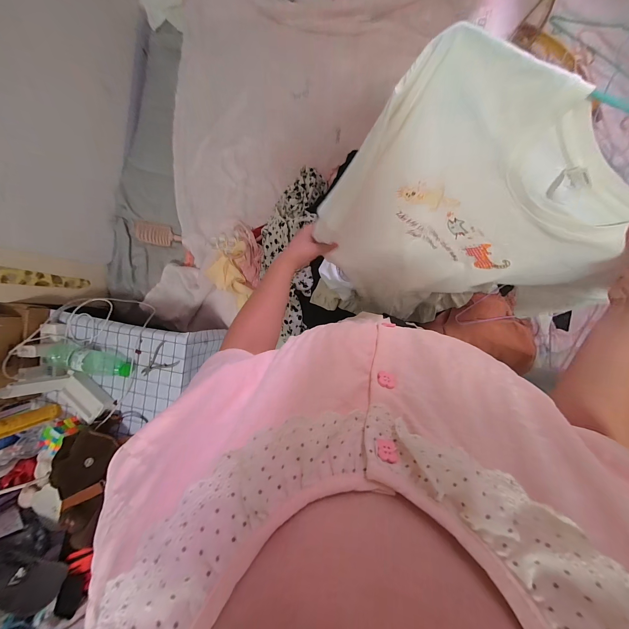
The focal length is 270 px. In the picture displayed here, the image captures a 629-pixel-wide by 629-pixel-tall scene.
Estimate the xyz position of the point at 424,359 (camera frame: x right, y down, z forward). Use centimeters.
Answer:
(10.4, 4.3, 25.2)

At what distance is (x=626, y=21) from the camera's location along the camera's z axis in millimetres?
730

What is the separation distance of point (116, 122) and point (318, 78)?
27.60 inches

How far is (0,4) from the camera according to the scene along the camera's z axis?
24.36 inches

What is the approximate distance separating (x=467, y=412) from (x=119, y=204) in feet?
3.826

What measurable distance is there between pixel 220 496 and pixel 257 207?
90.2cm

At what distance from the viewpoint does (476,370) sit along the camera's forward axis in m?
0.240

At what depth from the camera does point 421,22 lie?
0.830 meters

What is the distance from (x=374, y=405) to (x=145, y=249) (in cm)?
103.1

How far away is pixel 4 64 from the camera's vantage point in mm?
646

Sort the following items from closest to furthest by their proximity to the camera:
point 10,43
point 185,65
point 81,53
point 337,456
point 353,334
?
1. point 337,456
2. point 353,334
3. point 10,43
4. point 81,53
5. point 185,65

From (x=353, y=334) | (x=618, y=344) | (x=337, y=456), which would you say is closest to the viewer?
(x=337, y=456)

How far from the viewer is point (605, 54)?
74.5 centimetres

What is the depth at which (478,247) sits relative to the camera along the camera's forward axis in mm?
466

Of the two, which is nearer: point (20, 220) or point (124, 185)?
point (20, 220)

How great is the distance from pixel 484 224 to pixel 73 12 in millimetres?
1214

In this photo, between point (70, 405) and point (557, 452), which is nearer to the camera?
point (557, 452)

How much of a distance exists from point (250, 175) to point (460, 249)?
30.02 inches

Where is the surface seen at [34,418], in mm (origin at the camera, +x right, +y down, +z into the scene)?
(-720, 267, 686)

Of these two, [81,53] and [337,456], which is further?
[81,53]

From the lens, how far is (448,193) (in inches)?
15.92

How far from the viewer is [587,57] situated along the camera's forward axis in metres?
0.756

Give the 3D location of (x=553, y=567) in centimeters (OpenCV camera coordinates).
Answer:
(12.0, 12.7, 13.4)
